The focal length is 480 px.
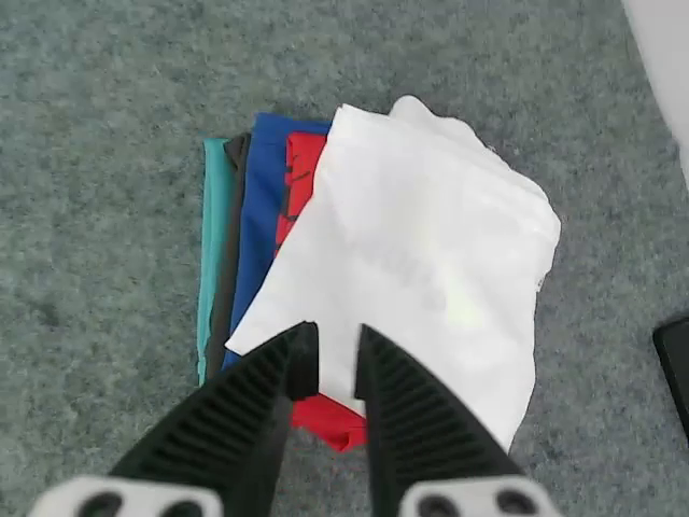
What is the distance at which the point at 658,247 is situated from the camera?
1.311 ft

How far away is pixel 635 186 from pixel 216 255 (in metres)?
0.339

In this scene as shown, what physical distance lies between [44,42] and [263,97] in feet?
0.475

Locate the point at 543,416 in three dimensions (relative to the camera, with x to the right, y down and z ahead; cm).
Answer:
(13.7, 11.5, 35.5)

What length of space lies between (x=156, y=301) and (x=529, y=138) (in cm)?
30.3

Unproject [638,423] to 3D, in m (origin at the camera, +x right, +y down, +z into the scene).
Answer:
(0.217, 0.126, 0.371)

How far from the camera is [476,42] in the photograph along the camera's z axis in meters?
0.392

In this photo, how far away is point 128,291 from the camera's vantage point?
1.008 feet

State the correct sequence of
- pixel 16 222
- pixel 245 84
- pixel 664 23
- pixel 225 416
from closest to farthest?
pixel 225 416
pixel 16 222
pixel 245 84
pixel 664 23

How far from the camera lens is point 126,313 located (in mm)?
305

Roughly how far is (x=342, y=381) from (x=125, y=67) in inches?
10.06

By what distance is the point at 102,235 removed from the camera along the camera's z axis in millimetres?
309

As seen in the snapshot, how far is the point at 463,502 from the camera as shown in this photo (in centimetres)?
7.0

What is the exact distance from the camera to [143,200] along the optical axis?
1.041ft

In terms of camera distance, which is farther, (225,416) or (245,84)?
(245,84)

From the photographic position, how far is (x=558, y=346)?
1.203 ft

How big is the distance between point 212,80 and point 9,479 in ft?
0.913

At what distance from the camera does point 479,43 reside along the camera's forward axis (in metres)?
0.392

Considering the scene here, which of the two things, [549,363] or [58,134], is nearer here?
[58,134]

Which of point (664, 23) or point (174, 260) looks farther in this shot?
point (664, 23)

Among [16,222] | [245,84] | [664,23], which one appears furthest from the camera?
[664,23]

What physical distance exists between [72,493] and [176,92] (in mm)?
313

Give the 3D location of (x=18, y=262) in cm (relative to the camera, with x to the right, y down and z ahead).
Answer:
(-20.4, 0.2, 29.6)
